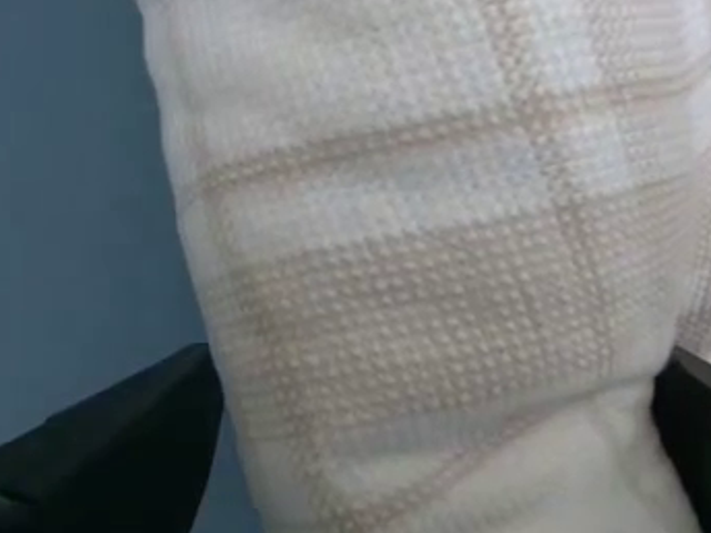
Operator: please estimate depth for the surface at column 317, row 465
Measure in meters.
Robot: 0.082 meters
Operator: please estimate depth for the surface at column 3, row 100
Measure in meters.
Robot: 0.115 meters
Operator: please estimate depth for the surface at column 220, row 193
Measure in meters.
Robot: 0.082 meters
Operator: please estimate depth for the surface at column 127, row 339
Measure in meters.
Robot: 0.115 meters
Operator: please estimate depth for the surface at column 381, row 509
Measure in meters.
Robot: 0.080 meters
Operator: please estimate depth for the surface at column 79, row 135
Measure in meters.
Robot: 0.114 meters
